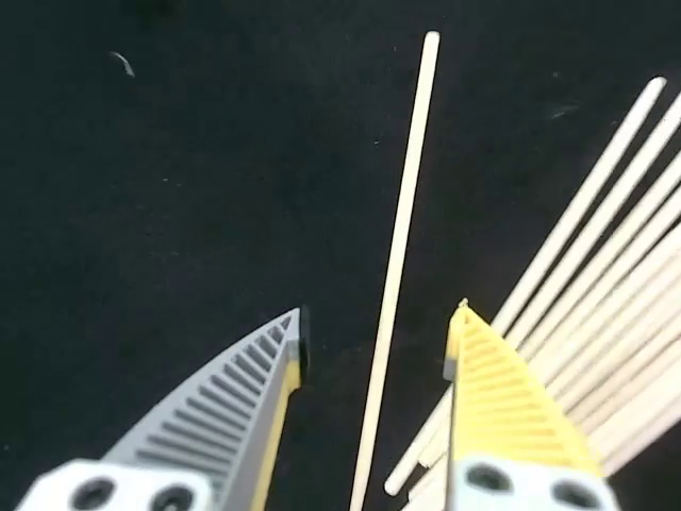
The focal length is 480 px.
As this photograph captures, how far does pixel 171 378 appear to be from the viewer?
19.2 cm

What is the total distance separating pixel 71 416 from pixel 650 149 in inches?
9.74

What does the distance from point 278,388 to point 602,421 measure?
14.8 centimetres

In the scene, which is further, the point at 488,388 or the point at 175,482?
the point at 488,388

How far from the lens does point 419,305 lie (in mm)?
189

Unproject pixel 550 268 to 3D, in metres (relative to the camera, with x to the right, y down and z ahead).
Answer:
(0.086, 0.007, 0.188)

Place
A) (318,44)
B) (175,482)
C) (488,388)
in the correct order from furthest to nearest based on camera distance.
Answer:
(318,44) → (488,388) → (175,482)

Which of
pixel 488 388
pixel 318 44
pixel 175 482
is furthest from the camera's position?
pixel 318 44

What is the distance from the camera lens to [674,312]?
0.607ft

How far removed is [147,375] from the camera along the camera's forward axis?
0.627ft

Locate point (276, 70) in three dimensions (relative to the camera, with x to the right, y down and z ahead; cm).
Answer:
(-2.0, -6.7, 18.3)

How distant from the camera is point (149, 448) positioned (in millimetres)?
83

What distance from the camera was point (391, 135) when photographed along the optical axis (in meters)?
0.185

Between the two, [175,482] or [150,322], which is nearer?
[175,482]

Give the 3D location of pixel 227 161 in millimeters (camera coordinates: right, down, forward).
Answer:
(-39, -34, 185)

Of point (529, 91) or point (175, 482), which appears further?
point (529, 91)

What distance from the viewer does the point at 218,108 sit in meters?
0.184

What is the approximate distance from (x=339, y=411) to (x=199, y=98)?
0.133 m

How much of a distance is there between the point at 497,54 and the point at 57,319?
19.6 centimetres

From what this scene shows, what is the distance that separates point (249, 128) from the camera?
184 mm

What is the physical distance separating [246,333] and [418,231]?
3.08 inches

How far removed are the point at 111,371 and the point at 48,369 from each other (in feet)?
0.081

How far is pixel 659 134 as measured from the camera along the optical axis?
0.184 m
